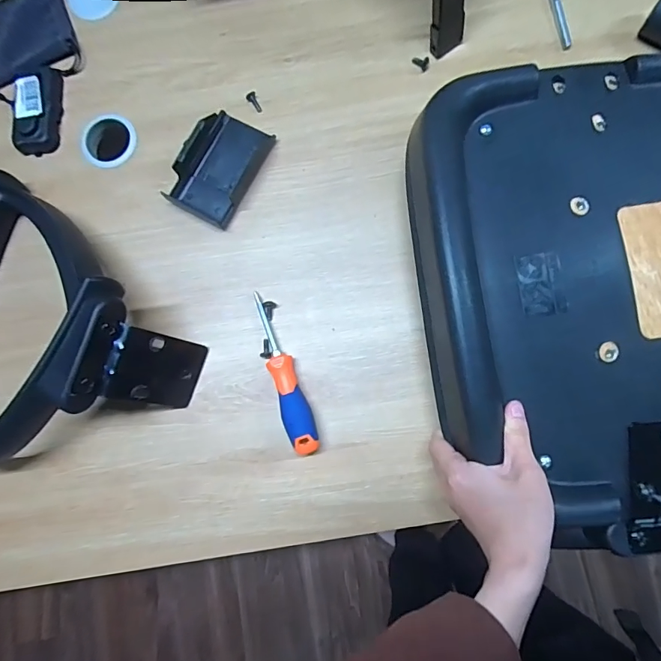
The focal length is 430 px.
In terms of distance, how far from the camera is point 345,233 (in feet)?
1.642

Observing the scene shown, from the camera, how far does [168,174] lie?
1.748 ft

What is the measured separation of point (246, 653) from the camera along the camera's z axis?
3.976 ft

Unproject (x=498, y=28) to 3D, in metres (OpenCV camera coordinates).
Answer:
(0.207, -0.371, 0.528)

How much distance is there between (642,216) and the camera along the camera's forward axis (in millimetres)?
403

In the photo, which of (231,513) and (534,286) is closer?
(534,286)

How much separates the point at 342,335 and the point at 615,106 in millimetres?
362

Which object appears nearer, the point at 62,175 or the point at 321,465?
the point at 321,465

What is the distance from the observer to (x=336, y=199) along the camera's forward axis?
50.5 centimetres

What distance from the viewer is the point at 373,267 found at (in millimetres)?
494

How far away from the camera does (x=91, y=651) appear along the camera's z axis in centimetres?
121.8

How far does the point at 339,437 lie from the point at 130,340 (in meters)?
0.239

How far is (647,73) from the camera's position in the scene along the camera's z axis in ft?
1.417

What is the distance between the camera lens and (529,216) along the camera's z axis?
1.353 feet

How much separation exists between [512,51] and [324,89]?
23.3 cm

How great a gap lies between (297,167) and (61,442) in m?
0.411

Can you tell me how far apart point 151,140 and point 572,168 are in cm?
48.1

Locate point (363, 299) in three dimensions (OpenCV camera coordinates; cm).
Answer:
(3.8, -3.5, 49.0)

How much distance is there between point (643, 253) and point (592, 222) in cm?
5.4

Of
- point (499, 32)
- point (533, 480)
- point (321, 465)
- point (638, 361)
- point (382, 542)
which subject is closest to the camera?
point (533, 480)

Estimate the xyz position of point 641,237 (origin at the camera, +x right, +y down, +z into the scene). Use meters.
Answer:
(0.291, -0.087, 0.402)

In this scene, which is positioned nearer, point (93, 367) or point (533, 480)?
point (533, 480)

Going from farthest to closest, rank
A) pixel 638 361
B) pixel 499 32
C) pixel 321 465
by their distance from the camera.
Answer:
pixel 499 32 > pixel 321 465 > pixel 638 361
